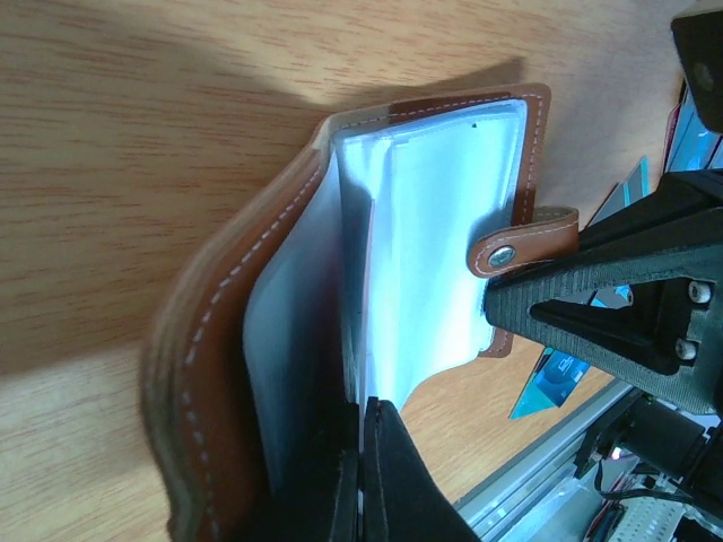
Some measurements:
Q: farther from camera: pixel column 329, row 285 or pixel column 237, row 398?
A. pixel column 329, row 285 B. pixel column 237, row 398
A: A
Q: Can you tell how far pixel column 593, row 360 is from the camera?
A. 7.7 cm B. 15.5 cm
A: B
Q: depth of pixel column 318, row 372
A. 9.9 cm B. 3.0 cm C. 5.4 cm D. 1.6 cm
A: A
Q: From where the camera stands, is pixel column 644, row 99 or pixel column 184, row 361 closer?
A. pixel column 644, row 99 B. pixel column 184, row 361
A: B
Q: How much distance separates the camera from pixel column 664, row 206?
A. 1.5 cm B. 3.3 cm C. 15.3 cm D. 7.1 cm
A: C
